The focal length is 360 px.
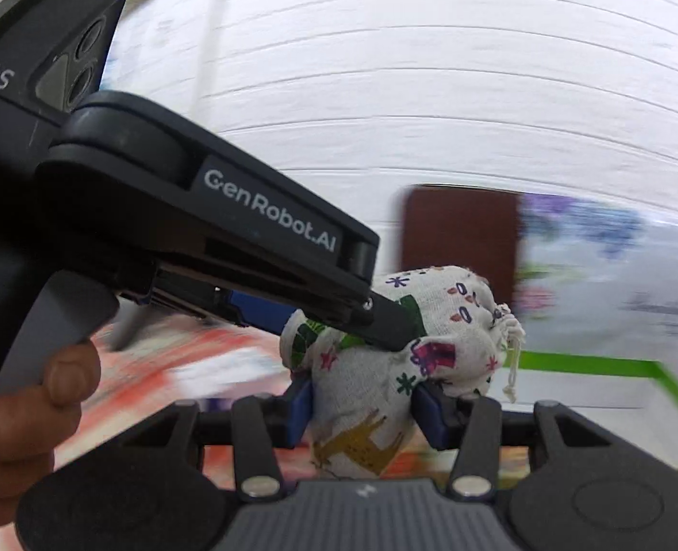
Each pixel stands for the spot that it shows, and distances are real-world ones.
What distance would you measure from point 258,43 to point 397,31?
0.789 feet

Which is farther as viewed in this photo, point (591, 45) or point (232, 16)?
point (232, 16)

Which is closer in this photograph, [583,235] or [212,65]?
[583,235]

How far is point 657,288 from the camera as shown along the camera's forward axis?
0.309 m

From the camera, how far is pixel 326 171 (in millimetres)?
493

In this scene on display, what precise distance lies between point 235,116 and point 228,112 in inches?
0.84

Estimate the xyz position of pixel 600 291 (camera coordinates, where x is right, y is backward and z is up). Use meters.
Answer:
(0.312, -0.343, -0.015)

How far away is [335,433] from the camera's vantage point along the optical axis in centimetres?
12.4

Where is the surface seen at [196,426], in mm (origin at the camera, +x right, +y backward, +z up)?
(-36, -77, -36)

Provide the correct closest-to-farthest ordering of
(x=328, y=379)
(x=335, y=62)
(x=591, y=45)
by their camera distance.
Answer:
(x=328, y=379)
(x=591, y=45)
(x=335, y=62)

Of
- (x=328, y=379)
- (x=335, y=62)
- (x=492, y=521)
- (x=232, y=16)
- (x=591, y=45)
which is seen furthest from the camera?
(x=232, y=16)

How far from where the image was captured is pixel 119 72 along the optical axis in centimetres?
66.7

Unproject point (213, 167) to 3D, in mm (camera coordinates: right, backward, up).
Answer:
(-25, -65, 21)

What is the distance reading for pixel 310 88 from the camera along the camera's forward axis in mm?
484

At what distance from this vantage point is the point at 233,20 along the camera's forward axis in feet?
1.704

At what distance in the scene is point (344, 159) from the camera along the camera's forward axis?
47.9cm

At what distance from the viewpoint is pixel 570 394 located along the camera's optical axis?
1.032 feet

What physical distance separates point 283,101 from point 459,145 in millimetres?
275

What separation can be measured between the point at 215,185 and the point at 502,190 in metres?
0.399

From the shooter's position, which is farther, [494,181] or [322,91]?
[322,91]

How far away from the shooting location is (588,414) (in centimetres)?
29.5

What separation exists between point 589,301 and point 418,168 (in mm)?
273

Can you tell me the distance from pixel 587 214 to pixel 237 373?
0.438m
